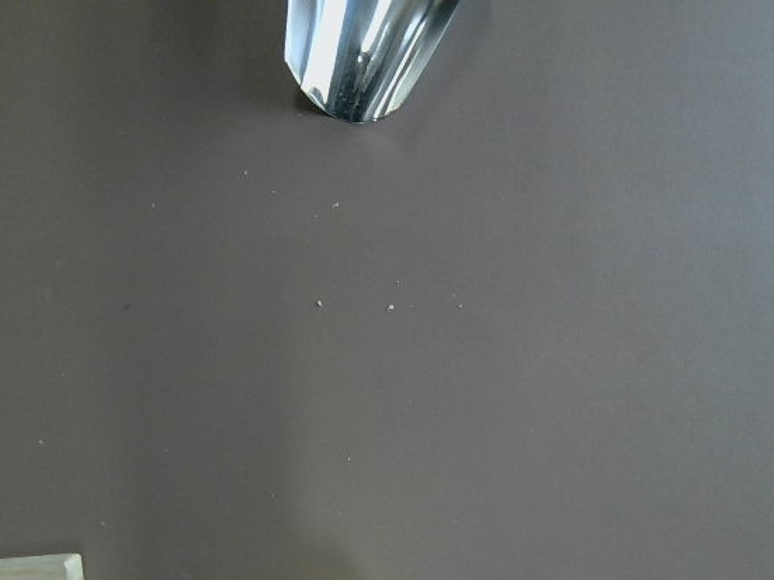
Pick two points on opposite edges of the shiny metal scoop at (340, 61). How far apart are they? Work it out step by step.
Physical span ≈ 7.5 cm
Endpoints: (285, 61), (429, 61)
Apparent span = 429 − 285 = 144 px
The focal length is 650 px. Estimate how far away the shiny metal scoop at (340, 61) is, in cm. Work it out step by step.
Distance from the camera = focal length × physical span ÷ apparent span = 650 × 7.5 ÷ 144 = 33.9 cm
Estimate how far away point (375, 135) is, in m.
0.360
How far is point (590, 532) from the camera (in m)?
0.362
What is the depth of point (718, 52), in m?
0.359
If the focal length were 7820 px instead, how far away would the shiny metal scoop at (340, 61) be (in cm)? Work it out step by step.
Distance from the camera = focal length × physical span ÷ apparent span = 7820 × 7.5 ÷ 144 = 407.3 cm
